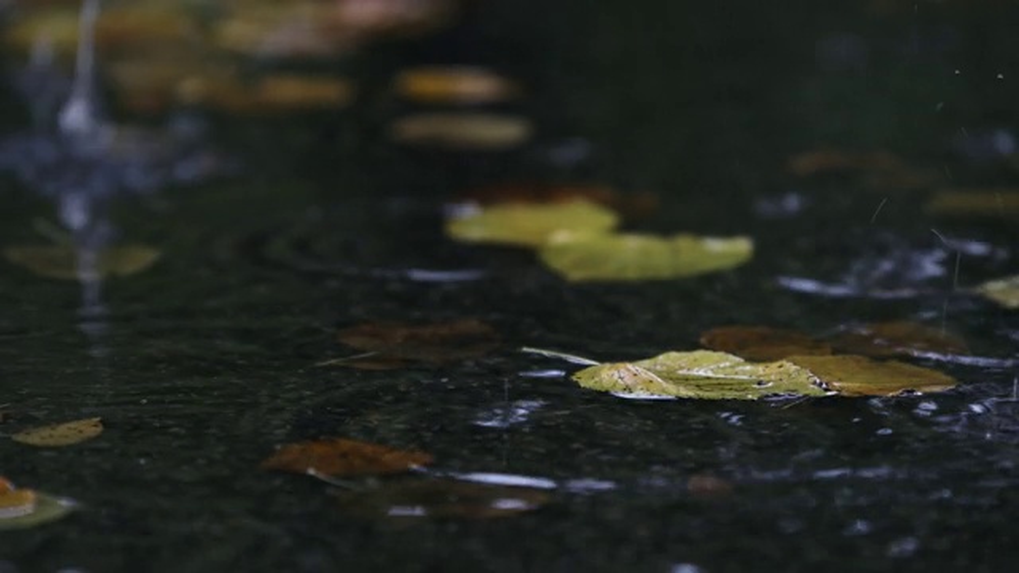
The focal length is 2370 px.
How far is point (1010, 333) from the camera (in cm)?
62.8
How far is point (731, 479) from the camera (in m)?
0.53
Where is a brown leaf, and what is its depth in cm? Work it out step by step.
Pixel: (443, 500)
Endpoints: (339, 502), (550, 498)
Size in the image = √((550 - 339)² + (502 - 498)²) = 211 px
True size ≈ 4.6 cm
Distance from the camera = focal length × true size / size in the image = 2370 × 4.6 / 211 = 51.7 cm
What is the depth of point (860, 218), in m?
0.76
